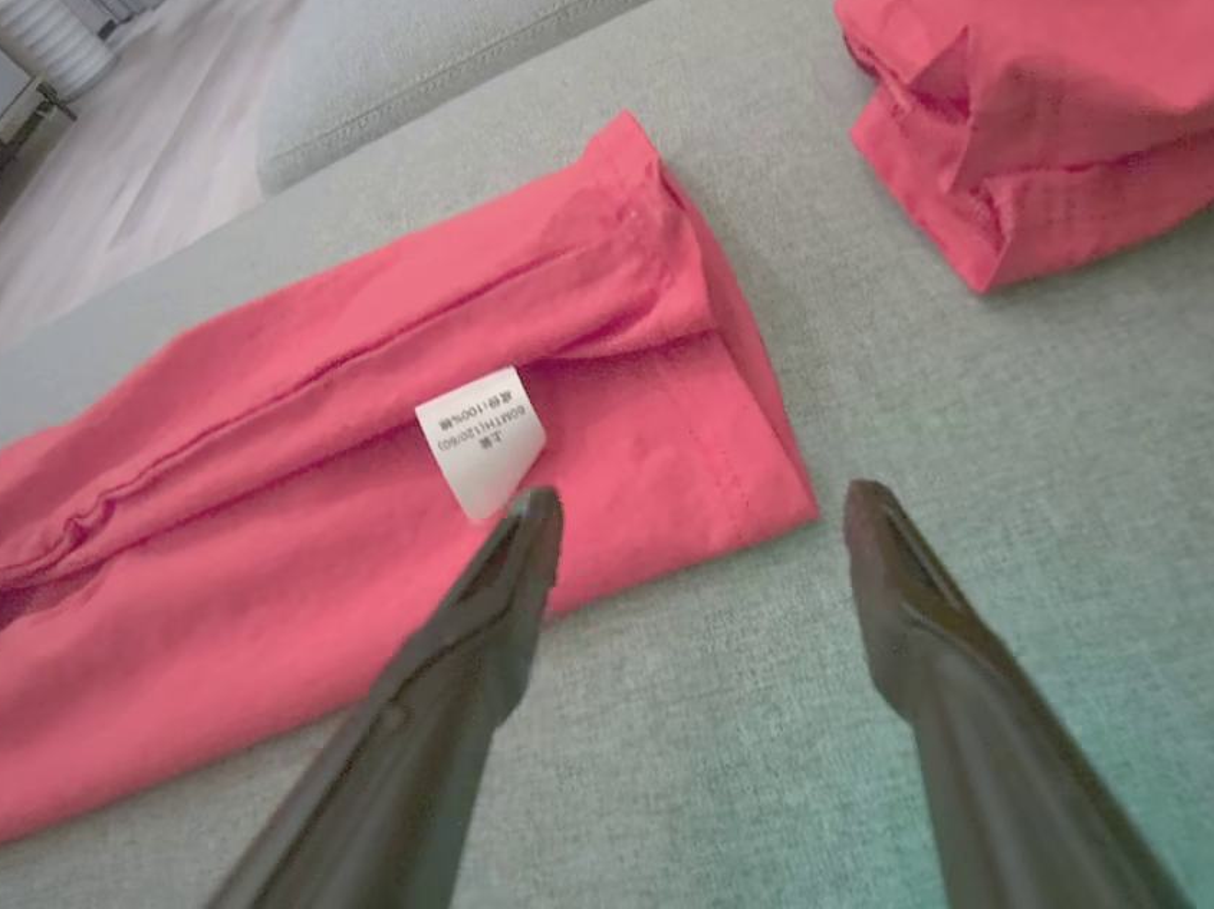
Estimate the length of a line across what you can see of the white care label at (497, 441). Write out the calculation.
Actual span: about 2.5 cm
Opposite edges: (440, 468), (539, 422)
Span in pixels = sqrt((539 - 440)^2 + (468 - 422)^2) = 109 px
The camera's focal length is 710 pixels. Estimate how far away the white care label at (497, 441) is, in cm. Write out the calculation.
Distance from the camera = focal length * actual span / span in pixels = 710 * 2.5 / 109 = 16.3 cm
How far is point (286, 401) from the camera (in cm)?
18.3
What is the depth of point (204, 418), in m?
0.20
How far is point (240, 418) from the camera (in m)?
0.19
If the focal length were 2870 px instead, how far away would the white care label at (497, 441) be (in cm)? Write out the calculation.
Distance from the camera = focal length * actual span / span in pixels = 2870 * 2.5 / 109 = 65.8 cm
